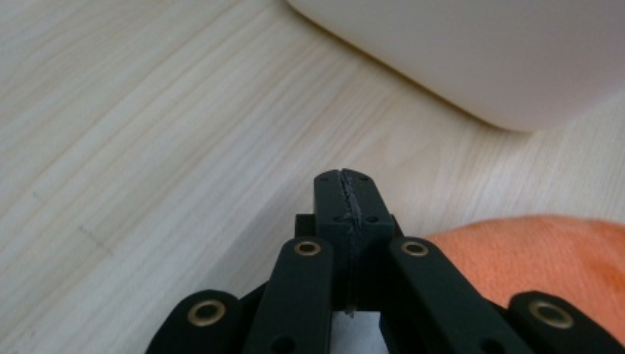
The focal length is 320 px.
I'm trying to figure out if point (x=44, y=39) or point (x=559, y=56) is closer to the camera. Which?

point (x=559, y=56)

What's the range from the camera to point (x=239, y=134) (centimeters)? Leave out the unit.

14.6

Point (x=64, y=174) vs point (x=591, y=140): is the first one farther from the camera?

nope

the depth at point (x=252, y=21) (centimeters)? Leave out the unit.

17.2

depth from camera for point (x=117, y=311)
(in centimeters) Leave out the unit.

11.5

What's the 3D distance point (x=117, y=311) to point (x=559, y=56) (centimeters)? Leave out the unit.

17.8

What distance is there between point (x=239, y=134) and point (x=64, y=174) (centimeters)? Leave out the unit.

7.5

